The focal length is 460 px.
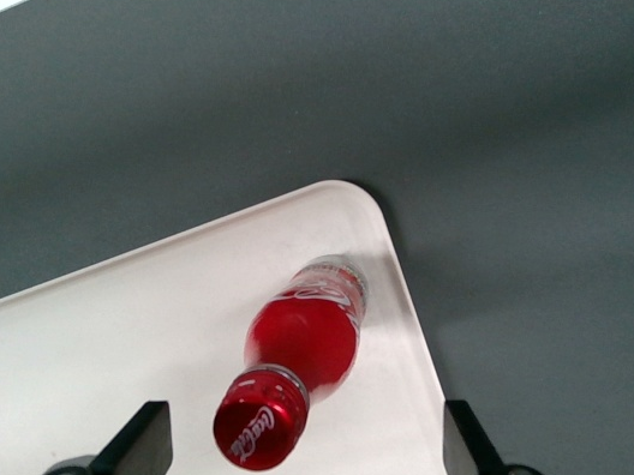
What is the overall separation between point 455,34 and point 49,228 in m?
0.301

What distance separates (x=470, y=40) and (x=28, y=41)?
0.289 m

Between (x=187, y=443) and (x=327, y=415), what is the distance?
10.6cm

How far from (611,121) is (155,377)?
34.6cm

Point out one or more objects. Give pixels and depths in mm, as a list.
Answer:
- tray [85,347]: 336 mm
- bottle [297,359]: 172 mm

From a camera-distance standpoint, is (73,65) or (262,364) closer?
(262,364)

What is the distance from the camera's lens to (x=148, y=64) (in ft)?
1.012

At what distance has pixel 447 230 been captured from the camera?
0.971 feet

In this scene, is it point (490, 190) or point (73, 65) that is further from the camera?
point (73, 65)

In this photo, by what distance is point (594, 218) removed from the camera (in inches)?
11.16

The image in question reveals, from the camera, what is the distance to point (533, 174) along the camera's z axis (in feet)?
0.936

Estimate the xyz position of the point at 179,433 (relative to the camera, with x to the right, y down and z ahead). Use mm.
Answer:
(-100, 143, 335)

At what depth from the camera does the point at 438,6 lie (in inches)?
11.12

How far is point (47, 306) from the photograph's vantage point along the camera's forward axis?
1.104 ft

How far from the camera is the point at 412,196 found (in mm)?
296

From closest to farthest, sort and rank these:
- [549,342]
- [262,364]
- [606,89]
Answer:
[262,364]
[606,89]
[549,342]

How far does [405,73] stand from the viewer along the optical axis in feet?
0.948

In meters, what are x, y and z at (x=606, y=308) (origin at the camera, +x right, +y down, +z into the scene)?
(0.186, 0.046, 0.289)
